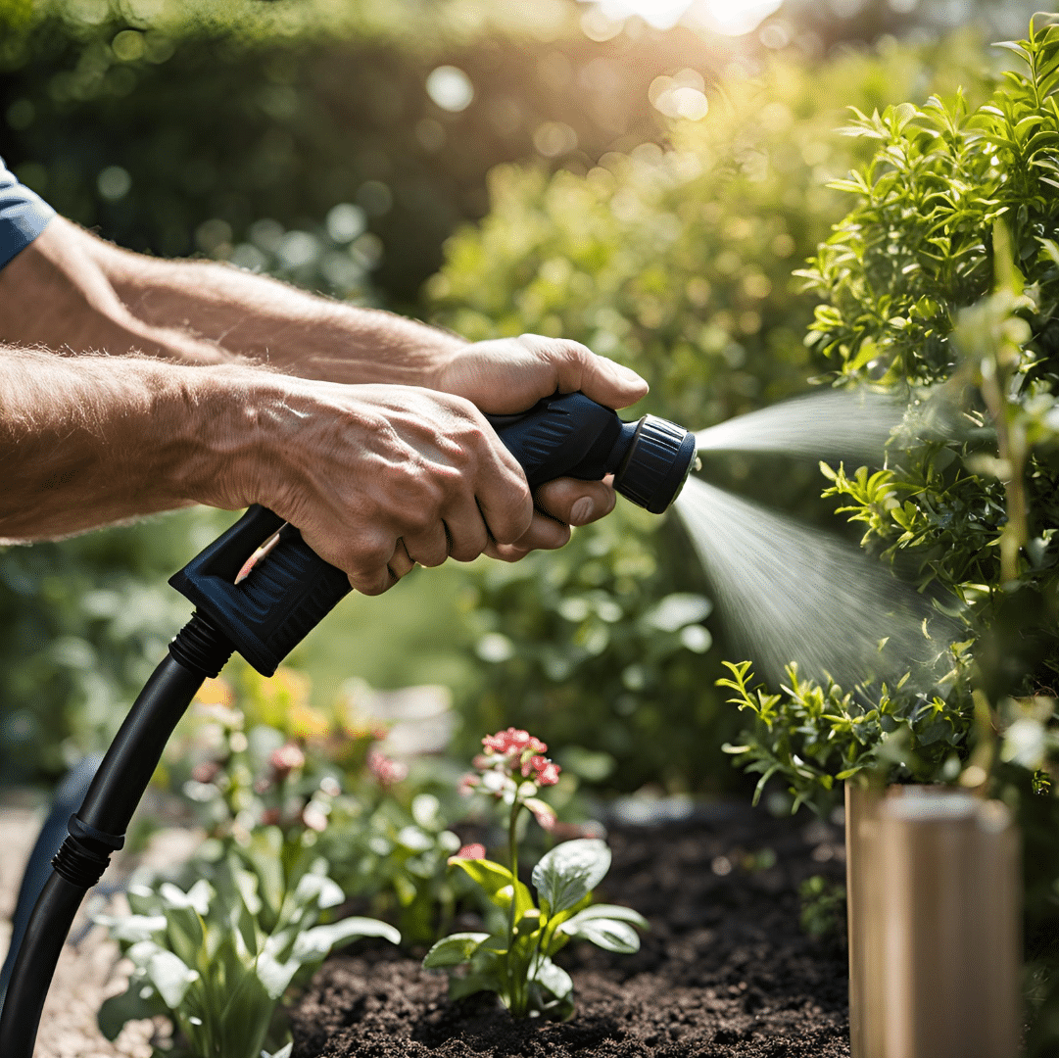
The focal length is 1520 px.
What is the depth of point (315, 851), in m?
0.983
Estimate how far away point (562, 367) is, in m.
0.777
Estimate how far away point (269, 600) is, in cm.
72.5
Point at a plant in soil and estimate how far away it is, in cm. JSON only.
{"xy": [513, 901], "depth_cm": 80.0}
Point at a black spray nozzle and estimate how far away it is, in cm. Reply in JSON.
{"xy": [322, 584], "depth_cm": 74.0}
